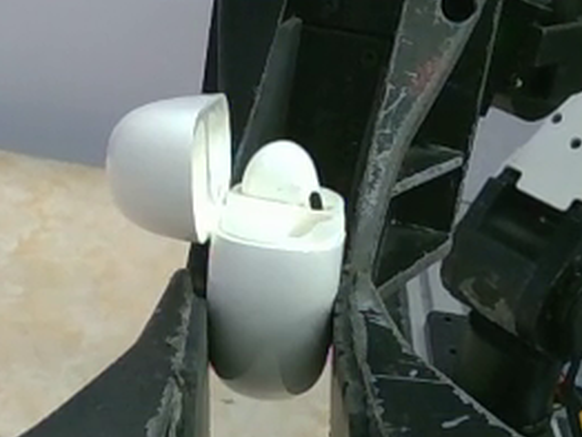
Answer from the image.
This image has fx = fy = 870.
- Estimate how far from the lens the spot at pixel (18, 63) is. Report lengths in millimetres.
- Approximately 784 mm
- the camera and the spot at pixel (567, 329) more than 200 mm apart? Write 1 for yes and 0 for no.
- 1
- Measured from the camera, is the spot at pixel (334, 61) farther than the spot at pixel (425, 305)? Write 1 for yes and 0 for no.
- 0
